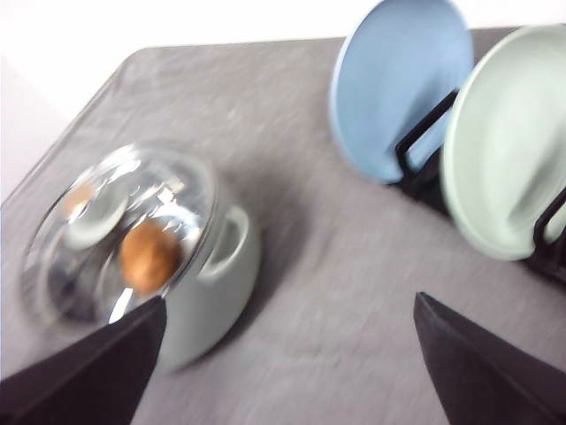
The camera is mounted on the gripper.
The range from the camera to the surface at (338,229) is 0.504 meters.
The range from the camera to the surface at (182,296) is 0.379 meters.
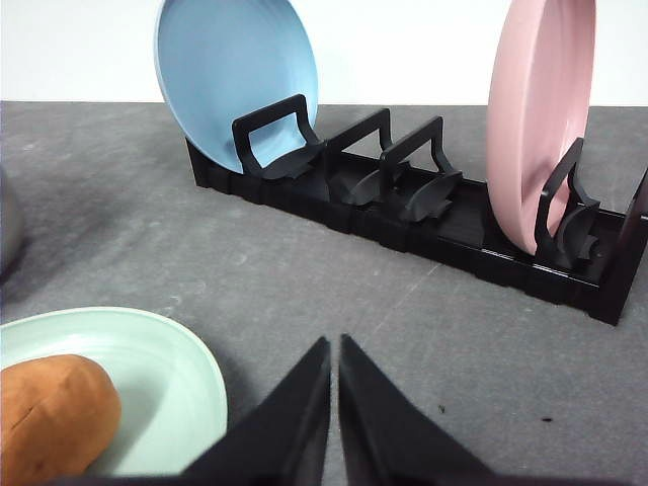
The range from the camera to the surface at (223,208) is 0.448 meters.
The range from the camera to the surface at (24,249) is 0.399 meters.
